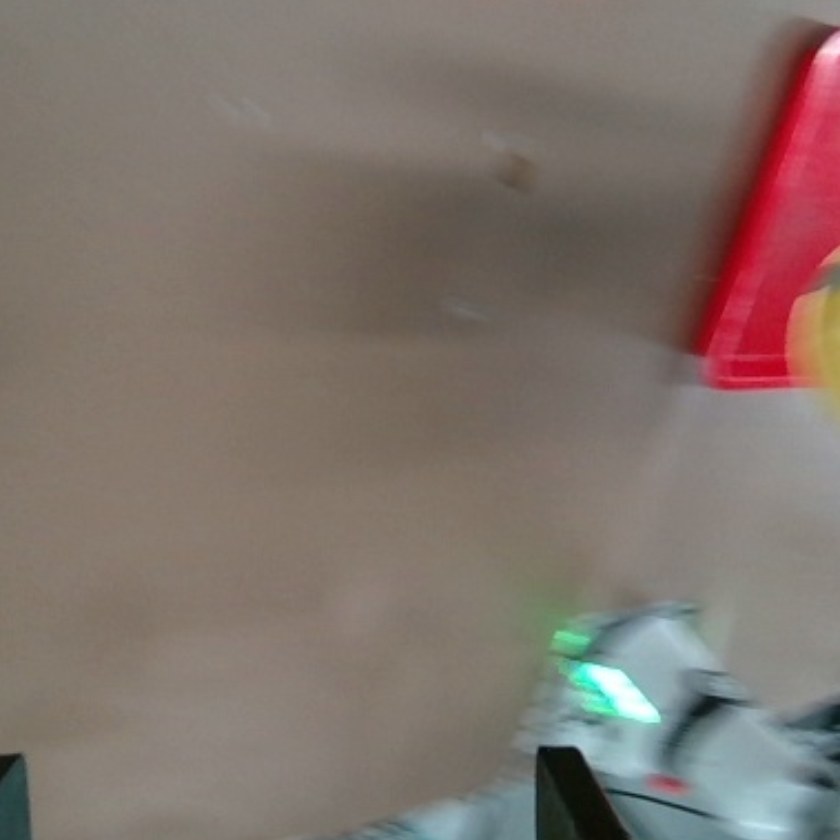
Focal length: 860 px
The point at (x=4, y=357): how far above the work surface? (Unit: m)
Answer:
~0.000 m
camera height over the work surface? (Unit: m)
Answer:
~0.555 m
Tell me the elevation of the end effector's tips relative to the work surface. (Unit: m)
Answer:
~0.451 m
